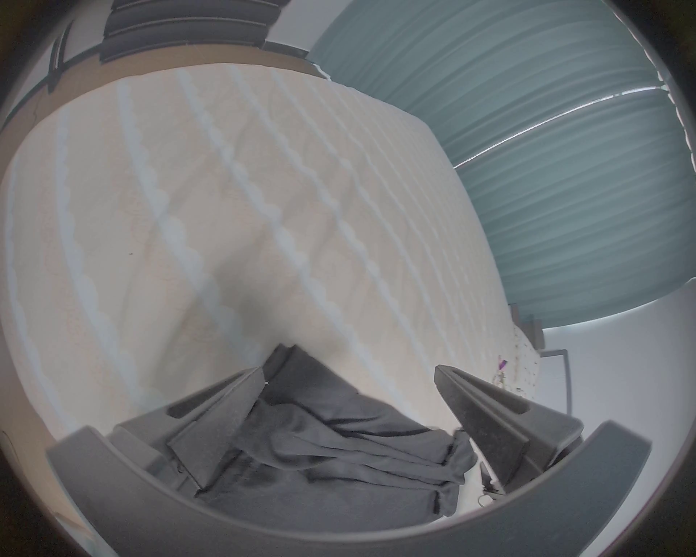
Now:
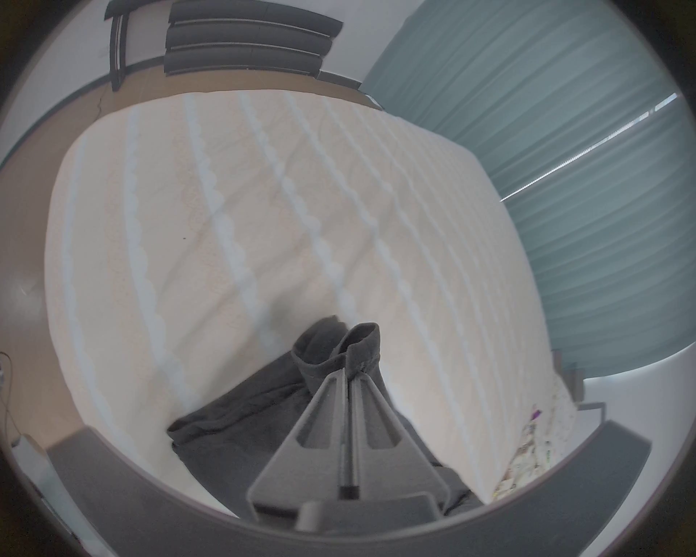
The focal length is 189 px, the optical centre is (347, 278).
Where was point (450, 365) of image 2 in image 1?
[421, 334]
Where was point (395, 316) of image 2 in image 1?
[366, 297]
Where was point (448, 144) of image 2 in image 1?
[402, 114]
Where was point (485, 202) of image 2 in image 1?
[440, 172]
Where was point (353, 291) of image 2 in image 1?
[323, 279]
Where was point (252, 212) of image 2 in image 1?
[202, 208]
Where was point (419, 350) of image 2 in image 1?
[393, 325]
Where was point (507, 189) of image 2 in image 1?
[459, 158]
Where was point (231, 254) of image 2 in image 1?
[187, 261]
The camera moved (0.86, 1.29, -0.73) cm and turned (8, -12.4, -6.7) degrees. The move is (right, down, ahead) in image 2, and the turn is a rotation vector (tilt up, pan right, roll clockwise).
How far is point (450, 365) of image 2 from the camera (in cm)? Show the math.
In image 1: (421, 334)
Lens distortion: too large to triangulate
Estimated depth ~ 23.4 cm
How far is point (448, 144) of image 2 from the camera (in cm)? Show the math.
In image 1: (402, 114)
Lens distortion: too large to triangulate
Estimated depth ~ 60.2 cm
